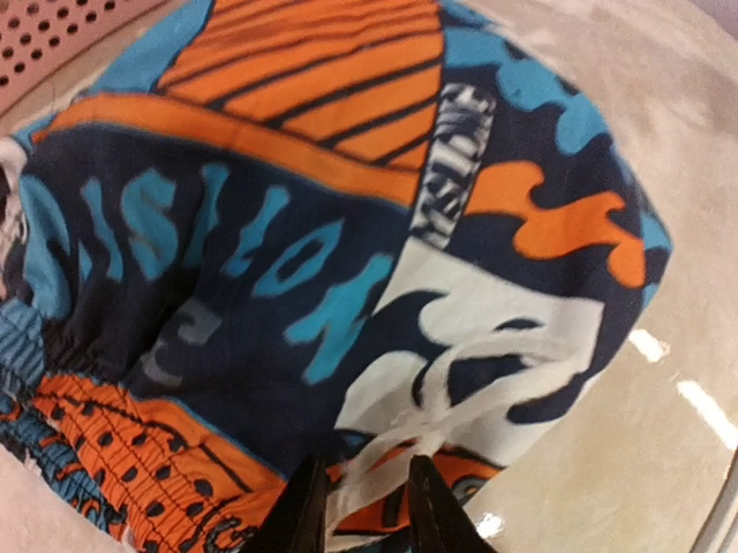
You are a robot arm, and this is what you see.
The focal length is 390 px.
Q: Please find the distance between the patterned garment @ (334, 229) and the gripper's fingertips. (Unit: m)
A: 0.064
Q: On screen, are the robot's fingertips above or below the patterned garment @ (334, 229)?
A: below
